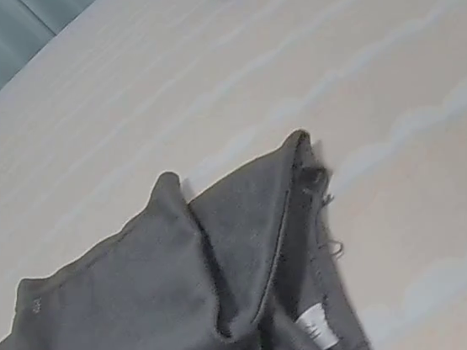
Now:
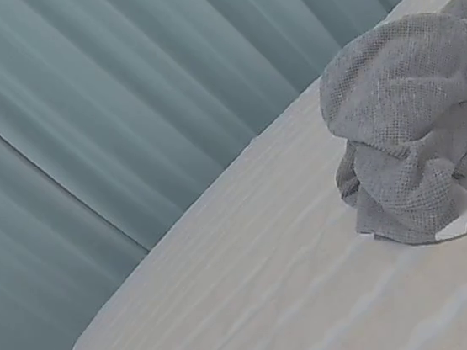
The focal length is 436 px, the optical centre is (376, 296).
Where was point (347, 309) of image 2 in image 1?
[178, 39]
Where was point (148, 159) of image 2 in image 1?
out of view
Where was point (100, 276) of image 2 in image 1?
[8, 57]
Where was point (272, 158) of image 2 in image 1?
out of view
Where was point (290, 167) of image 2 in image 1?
out of view
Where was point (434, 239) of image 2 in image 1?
out of view
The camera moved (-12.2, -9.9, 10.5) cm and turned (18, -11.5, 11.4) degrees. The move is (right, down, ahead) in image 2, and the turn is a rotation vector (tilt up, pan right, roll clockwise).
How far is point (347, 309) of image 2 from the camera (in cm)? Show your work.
Same point in image 1: (178, 39)
Lens distortion: too large to triangulate
Estimated depth ~ 35.8 cm
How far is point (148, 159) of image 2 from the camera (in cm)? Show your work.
Same point in image 1: out of view, so can't triangulate
Estimated depth ~ 125.2 cm
